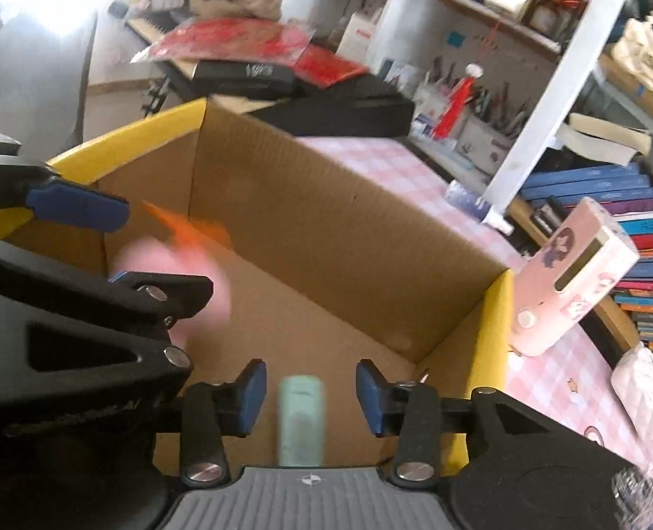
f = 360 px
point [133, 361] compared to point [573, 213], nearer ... point [133, 361]
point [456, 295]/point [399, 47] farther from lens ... point [399, 47]
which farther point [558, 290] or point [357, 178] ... point [558, 290]
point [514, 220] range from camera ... 50.6 centimetres
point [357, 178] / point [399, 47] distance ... 66.6 centimetres
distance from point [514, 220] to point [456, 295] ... 36.8 centimetres
